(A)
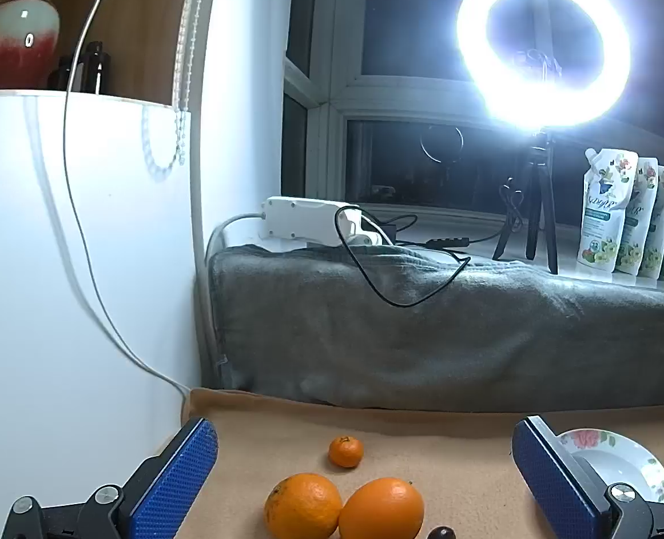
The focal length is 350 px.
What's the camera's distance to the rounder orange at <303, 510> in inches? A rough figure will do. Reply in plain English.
Estimated at 9 in.
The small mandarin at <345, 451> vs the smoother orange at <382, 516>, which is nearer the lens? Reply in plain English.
The closer one is the smoother orange.
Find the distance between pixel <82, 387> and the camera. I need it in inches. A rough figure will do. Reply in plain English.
Somewhere near 9 in.
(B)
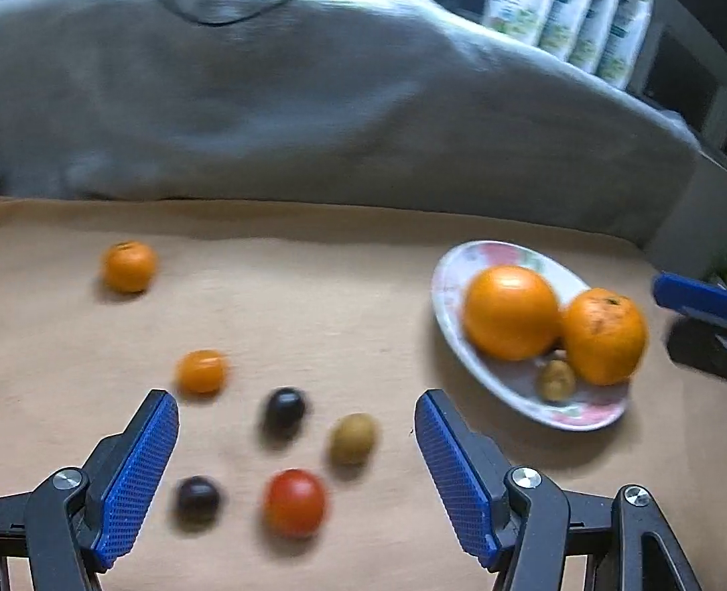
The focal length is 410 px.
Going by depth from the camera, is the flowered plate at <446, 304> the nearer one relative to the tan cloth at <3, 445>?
No
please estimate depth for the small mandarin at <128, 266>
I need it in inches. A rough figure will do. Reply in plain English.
It's 9 in away.
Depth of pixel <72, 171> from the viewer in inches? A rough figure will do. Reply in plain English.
I'd estimate 10 in.
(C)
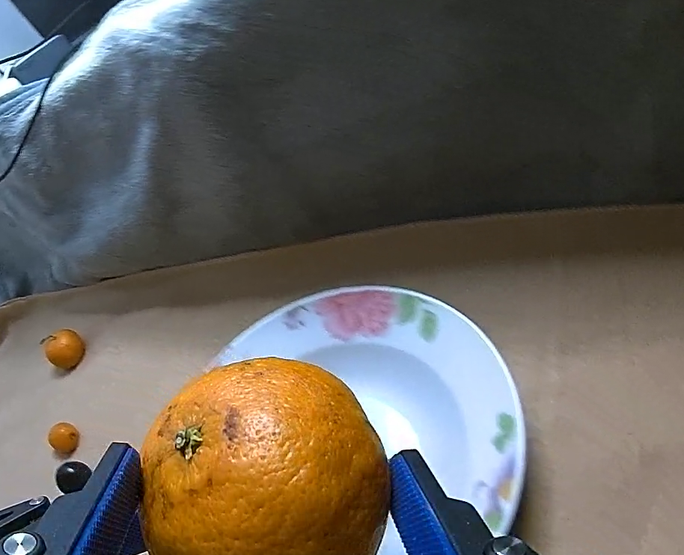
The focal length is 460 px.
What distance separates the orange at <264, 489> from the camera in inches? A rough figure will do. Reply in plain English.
Its depth is about 4 in.
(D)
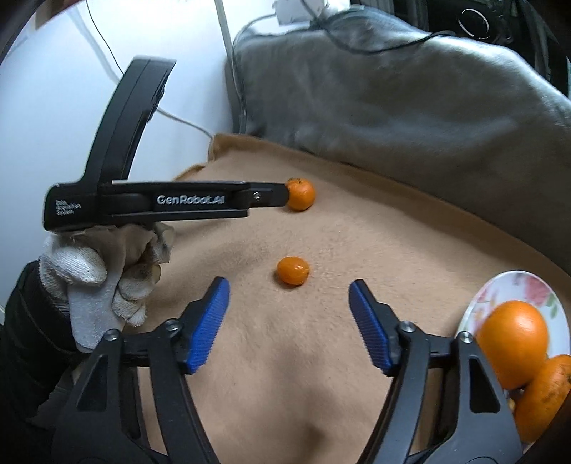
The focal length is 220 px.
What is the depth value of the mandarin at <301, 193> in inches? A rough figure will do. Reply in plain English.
The camera is 9 in from the mandarin at <301, 193>.
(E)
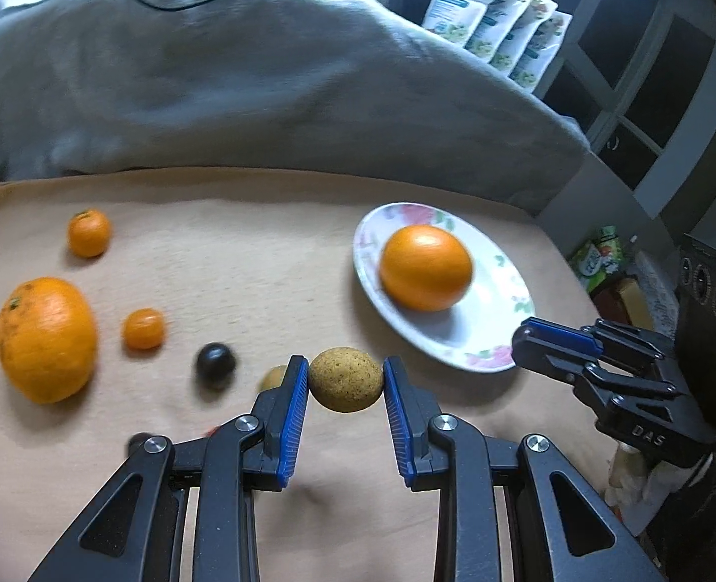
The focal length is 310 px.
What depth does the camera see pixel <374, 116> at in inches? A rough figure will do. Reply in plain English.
10 in.
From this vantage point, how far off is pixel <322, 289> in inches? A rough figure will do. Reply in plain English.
It's 9 in away.
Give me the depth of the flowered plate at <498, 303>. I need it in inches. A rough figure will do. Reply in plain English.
It's roughly 11 in from the lens.
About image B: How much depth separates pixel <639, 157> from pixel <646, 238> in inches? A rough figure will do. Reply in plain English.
4 in, approximately.
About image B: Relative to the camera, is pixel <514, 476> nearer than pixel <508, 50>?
Yes
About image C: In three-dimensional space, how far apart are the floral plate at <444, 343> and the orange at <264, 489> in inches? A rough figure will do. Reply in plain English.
It comes to 5 in.
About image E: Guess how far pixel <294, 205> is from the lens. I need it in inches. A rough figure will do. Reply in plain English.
The depth is 11 in.
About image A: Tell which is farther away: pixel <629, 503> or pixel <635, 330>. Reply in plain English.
It's pixel <635, 330>.
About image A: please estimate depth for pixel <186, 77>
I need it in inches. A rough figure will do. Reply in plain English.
The camera is 14 in from pixel <186, 77>.
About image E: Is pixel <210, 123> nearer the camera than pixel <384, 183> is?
Yes
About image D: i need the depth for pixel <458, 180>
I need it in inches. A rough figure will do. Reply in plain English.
Roughly 6 in.
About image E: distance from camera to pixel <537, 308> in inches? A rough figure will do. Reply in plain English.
13 in.
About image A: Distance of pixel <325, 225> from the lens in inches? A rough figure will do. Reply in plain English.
I'd say 16 in.
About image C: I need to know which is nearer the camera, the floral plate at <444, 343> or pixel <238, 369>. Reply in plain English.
Pixel <238, 369>.
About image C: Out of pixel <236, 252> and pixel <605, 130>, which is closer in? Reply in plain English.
Closer: pixel <605, 130>
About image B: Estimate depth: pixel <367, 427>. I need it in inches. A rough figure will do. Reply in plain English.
8 in.
